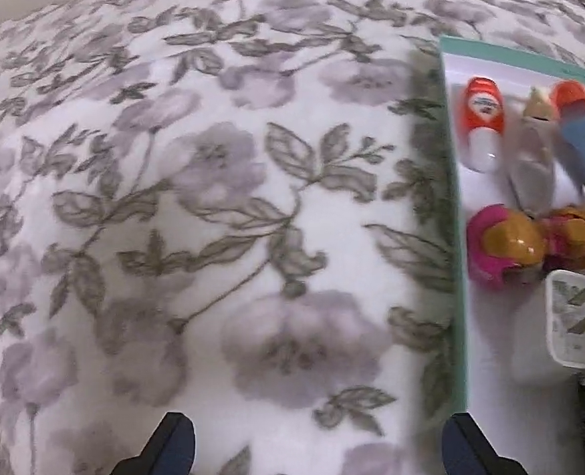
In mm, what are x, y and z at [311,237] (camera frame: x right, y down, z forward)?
(10, 0, 219)

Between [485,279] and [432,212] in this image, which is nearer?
[485,279]

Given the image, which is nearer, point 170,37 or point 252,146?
point 252,146

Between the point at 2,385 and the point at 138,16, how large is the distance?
0.391 meters

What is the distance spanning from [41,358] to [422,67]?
1.072ft

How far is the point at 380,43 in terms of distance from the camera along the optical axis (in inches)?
12.12

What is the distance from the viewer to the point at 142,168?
261 millimetres

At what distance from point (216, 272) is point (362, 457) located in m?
0.119

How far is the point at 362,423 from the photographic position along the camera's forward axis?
167mm

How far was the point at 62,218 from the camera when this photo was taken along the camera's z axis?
0.249 m

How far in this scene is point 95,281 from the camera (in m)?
0.220

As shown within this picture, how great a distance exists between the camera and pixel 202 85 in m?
0.299

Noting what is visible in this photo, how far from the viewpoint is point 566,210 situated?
0.167m

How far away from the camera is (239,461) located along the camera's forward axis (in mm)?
163

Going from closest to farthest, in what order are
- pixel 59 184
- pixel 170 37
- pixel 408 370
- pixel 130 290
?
1. pixel 408 370
2. pixel 130 290
3. pixel 59 184
4. pixel 170 37

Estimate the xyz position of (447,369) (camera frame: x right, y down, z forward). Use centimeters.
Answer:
(7.3, 6.0, 17.5)

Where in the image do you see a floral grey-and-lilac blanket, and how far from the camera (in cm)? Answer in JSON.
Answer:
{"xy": [117, 202], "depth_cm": 24.9}

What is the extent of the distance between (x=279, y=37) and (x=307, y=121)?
0.112m
